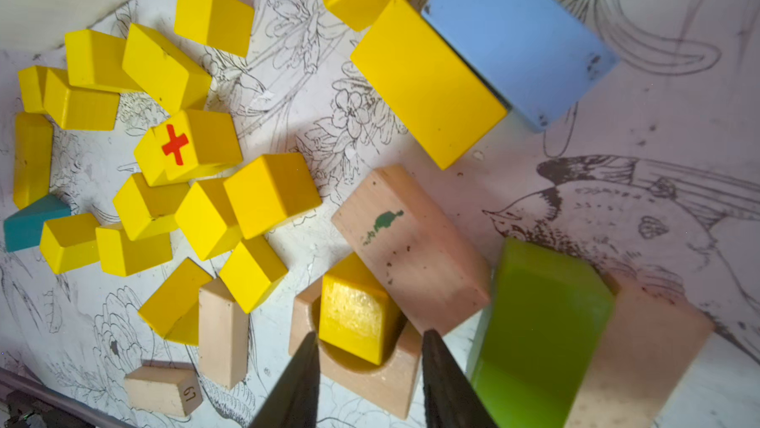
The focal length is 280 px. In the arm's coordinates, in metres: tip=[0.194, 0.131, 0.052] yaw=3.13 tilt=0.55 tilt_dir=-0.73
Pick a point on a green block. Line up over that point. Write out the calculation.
Green block: at (552, 305)
Where the gripper would land: (391, 320)
Error right in the picture: about 0.053 m
Error up in the picture: about 0.019 m
Picture right, in the arm's axes = (cos(yaw), sin(yaw)) = (cos(3.13), sin(3.13)) = (-1.000, 0.012)
Picture up, in the arm's axes = (-sin(yaw), cos(yaw)) = (-0.012, -1.000)
Move = error right * picture right + error up * picture up = 0.053 * (-1.000, 0.012) + 0.019 * (-0.012, -1.000) = (-0.053, -0.018) m
Goal = tip + move = (0.194, 0.131) + (-0.053, -0.018) = (0.141, 0.113) m
Distance to move = sqrt((-0.053)^2 + (-0.018)^2) = 0.056 m
Lined up before moving (within 0.02 m)? 0.056 >= 0.02, so no
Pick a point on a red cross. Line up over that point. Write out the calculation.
Red cross: at (174, 145)
Where the gripper would land: (391, 320)
Error right in the picture: about -0.122 m
Error up in the picture: about 0.064 m
Picture right, in the arm's axes = (cos(yaw), sin(yaw)) = (cos(3.13), sin(3.13)) = (-1.000, 0.012)
Picture up, in the arm's axes = (-sin(yaw), cos(yaw)) = (-0.012, -1.000)
Move = error right * picture right + error up * picture up = -0.122 * (-1.000, 0.012) + 0.064 * (-0.012, -1.000) = (0.121, -0.065) m
Goal = tip + move = (0.194, 0.131) + (0.121, -0.065) = (0.315, 0.066) m
Distance to move = sqrt(0.121^2 + (-0.065)^2) = 0.137 m
Lined up before moving (within 0.02 m)? 0.137 >= 0.02, so no
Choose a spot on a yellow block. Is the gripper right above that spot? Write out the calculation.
Yellow block: at (440, 100)
Where the gripper would land: (391, 320)
Error right in the picture: about 0.014 m
Error up in the picture: about 0.080 m
Picture right, in the arm's axes = (cos(yaw), sin(yaw)) = (cos(3.13), sin(3.13)) = (-1.000, 0.012)
Picture up, in the arm's axes = (-sin(yaw), cos(yaw)) = (-0.012, -1.000)
Move = error right * picture right + error up * picture up = 0.014 * (-1.000, 0.012) + 0.080 * (-0.012, -1.000) = (-0.015, -0.080) m
Goal = tip + move = (0.194, 0.131) + (-0.015, -0.080) = (0.179, 0.051) m
Distance to move = sqrt((-0.015)^2 + (-0.080)^2) = 0.081 m
Lined up (within 0.02 m)? 0.081 >= 0.02, so no
